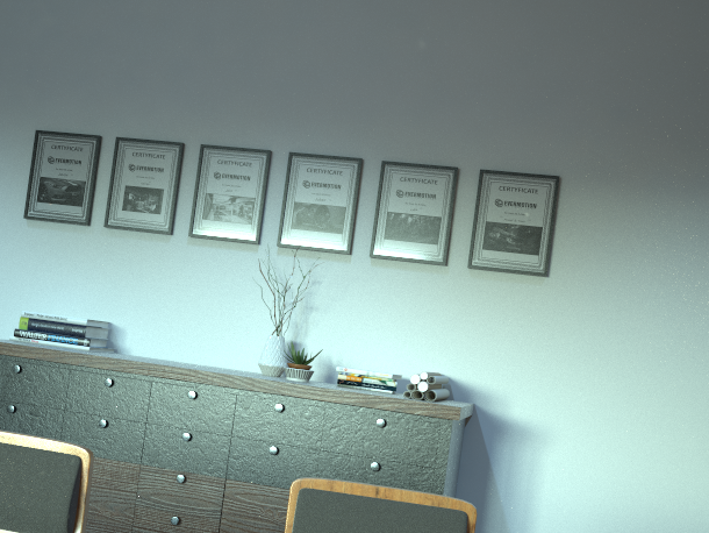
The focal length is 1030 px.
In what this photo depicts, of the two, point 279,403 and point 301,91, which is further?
point 301,91

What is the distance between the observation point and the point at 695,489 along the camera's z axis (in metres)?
4.77

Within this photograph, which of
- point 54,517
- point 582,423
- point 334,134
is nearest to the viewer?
point 54,517

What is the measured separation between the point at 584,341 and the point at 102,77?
2.87m

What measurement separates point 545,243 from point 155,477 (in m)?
2.14

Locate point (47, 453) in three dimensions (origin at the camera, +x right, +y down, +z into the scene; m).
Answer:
(-0.66, 0.40, 2.18)

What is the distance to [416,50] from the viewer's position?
5.24m

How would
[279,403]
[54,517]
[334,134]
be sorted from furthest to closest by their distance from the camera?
[334,134] > [279,403] > [54,517]

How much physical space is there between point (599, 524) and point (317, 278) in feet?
5.91

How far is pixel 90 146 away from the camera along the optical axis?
550cm

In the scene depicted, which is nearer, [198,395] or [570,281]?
[198,395]

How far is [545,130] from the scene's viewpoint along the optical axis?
16.7 ft

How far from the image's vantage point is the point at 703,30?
16.4ft

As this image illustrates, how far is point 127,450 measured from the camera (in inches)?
178

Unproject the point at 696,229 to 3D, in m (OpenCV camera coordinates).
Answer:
(1.59, -0.17, 4.90)

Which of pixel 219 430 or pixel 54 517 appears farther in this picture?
pixel 219 430

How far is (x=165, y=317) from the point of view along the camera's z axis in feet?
17.5

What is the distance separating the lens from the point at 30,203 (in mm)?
5528

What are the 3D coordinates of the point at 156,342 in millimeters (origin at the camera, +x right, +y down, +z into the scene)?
(-1037, 398, 5335)

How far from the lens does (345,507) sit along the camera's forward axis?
7.01 feet

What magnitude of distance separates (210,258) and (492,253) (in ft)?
4.72

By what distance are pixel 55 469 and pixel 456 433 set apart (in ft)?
8.60

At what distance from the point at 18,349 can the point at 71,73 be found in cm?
170
